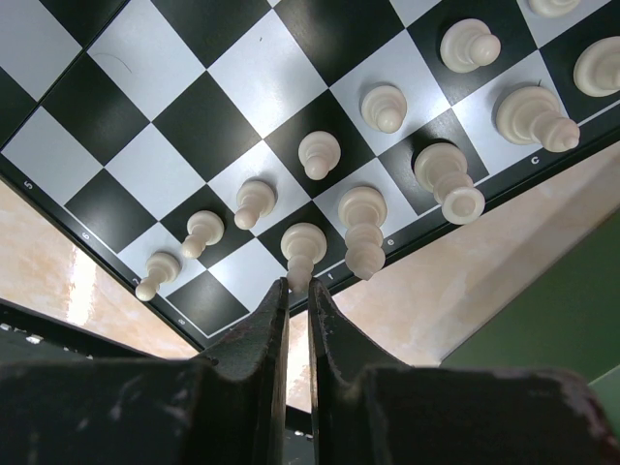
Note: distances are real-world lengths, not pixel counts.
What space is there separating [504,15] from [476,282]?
0.12 m

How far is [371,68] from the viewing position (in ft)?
0.43

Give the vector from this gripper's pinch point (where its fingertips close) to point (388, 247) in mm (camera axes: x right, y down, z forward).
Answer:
(38, -15, 17)

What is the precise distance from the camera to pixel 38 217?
0.19 meters

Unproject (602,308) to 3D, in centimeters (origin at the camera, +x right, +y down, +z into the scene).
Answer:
(11.5, 2.9, 14.7)

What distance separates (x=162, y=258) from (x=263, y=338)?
0.11 meters

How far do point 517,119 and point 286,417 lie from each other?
0.23m

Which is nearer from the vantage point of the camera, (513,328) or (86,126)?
(86,126)

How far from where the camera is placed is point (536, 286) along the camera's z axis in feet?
0.60

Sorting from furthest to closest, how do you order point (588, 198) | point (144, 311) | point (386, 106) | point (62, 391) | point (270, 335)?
point (144, 311) > point (588, 198) > point (386, 106) > point (270, 335) > point (62, 391)

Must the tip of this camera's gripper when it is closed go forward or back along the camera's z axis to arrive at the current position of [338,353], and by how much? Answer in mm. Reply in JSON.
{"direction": "back", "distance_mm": 70}

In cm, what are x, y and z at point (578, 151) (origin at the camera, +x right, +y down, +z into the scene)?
(10.0, -3.1, 13.9)

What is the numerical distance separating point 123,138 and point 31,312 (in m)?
0.15

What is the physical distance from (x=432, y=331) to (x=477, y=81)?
0.13 m

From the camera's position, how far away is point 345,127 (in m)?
0.14

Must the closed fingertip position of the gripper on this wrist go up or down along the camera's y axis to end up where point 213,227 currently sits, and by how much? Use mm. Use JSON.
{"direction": "up", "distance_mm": 24}

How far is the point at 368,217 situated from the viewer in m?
0.14

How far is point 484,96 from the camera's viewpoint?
0.13 metres

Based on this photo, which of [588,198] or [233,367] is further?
[588,198]

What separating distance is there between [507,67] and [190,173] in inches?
4.88

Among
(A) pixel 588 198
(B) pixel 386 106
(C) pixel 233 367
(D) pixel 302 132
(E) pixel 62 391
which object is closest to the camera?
(E) pixel 62 391

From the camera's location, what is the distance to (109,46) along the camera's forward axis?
13.4 cm

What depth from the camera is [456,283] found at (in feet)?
0.63

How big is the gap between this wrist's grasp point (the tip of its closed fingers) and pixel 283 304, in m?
0.04

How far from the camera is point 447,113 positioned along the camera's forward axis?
13.6 cm

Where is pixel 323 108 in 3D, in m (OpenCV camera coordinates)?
(0.005, -0.047, 0.139)
